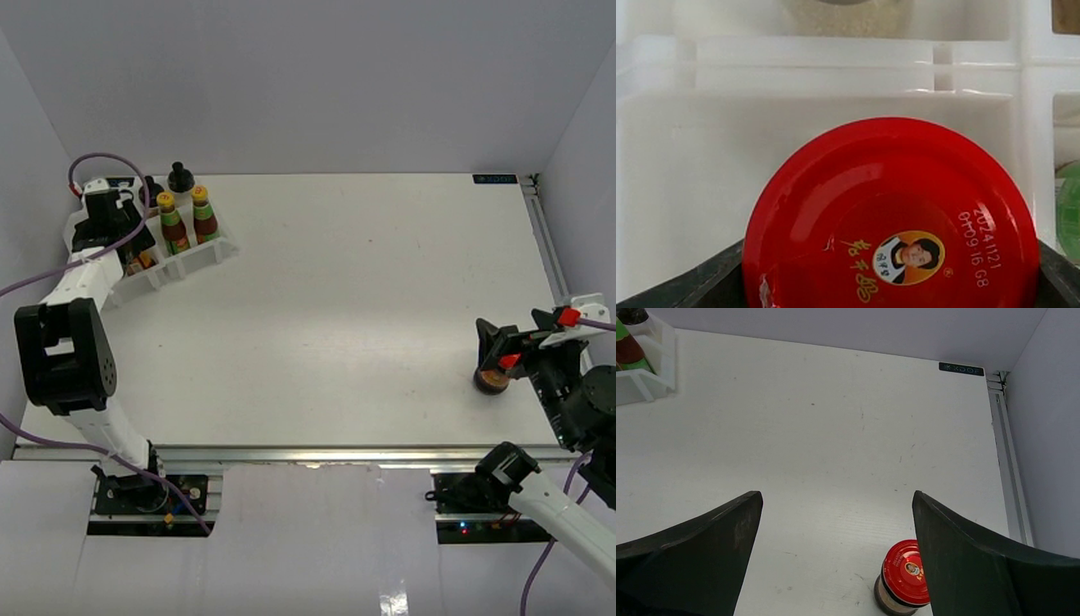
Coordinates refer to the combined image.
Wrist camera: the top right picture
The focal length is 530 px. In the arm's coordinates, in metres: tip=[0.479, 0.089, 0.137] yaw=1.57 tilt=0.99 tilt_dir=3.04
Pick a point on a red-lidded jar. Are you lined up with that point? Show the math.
Red-lidded jar: at (886, 244)
Going straight down, the gripper lands at: (894, 247)
Offset right in the image ~ -0.005 m
Offset up in the image ~ 0.001 m
Image right, in the arm's axes = (cos(yaw), sin(yaw)) = (cos(1.57), sin(1.57)) = (0.001, 1.000)
Image up, in the arm's axes = (-sin(yaw), cos(yaw)) = (-1.000, 0.001)
Move = offset right * image right + offset up * image up = -0.005 * (0.001, 1.000) + 0.001 * (-1.000, 0.001) = (-0.001, -0.005) m
Goal = tip + move = (0.479, 0.089) + (-0.001, -0.005) = (0.478, 0.084) m
Distance to move = sqrt((-0.001)**2 + (-0.005)**2) = 0.005 m
Lined up (within 0.02 m)? 0.005 < 0.02, so yes
